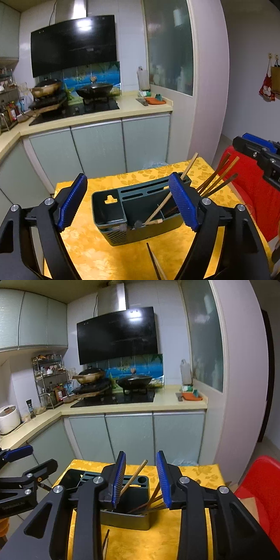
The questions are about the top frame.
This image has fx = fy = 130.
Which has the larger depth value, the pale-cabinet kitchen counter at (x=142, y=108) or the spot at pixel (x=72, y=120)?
pale-cabinet kitchen counter at (x=142, y=108)
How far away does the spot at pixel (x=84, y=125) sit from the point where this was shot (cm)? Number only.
84.5
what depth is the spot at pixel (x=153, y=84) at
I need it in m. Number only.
1.239
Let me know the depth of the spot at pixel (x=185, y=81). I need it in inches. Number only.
29.8
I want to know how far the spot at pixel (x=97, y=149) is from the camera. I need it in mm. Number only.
957
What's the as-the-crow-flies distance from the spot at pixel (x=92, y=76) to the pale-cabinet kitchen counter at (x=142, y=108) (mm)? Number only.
679
